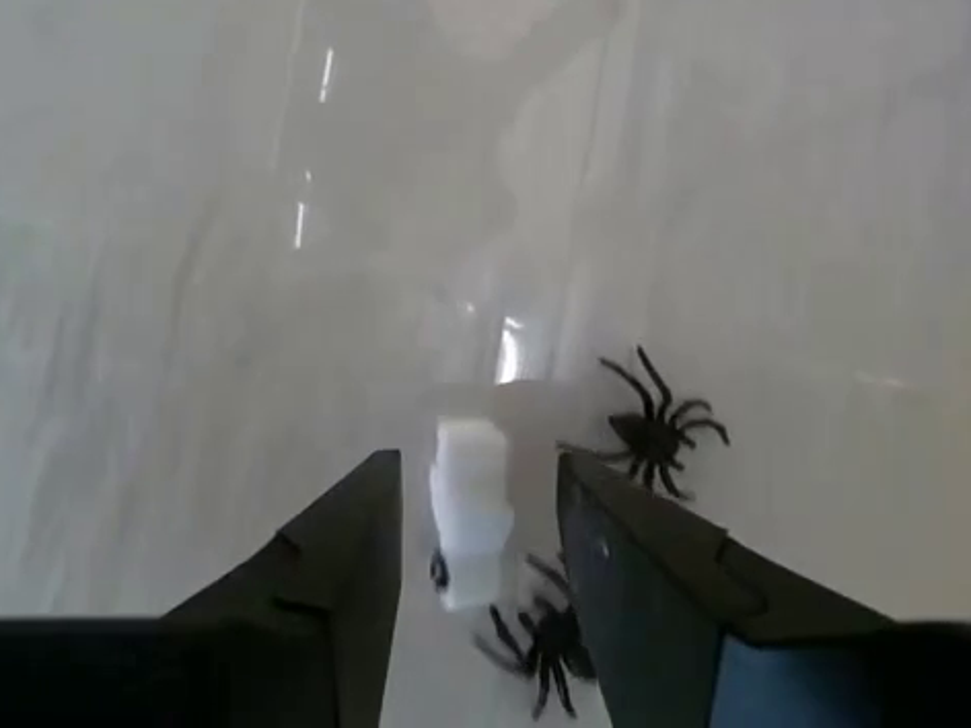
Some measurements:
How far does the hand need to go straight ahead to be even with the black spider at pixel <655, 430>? ~24 millimeters
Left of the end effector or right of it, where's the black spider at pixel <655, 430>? right
